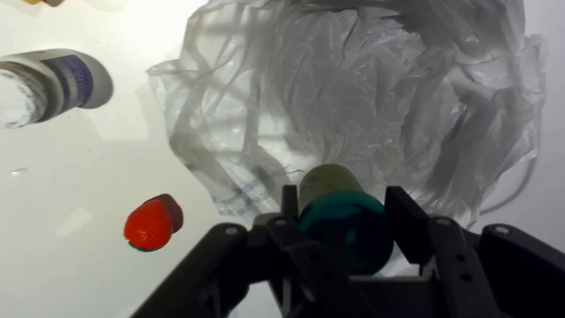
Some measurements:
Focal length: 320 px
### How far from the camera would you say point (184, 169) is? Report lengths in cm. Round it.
32 cm

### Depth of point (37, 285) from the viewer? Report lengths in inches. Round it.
14 in

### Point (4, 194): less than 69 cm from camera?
yep

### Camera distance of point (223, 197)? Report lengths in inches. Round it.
10 in

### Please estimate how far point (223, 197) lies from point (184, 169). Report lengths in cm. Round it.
9 cm

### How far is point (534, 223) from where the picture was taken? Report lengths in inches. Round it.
16 in

